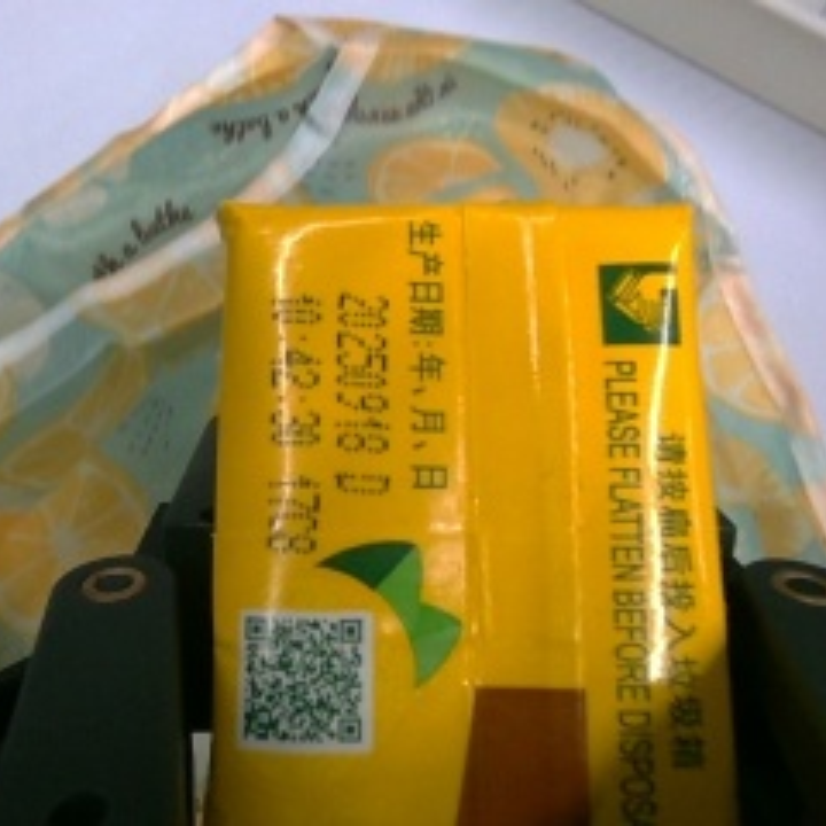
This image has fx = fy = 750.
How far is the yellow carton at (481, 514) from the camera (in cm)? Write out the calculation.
Real size ~ 4.8 cm
Edge pixels: (215, 514), (717, 514)
Size in the image = 717 - 215 = 502 px
Distance = focal length * real size / size in the image = 750 * 4.8 / 502 = 7.2 cm
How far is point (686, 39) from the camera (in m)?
0.24
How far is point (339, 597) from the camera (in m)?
0.07
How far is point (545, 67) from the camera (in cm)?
17.5
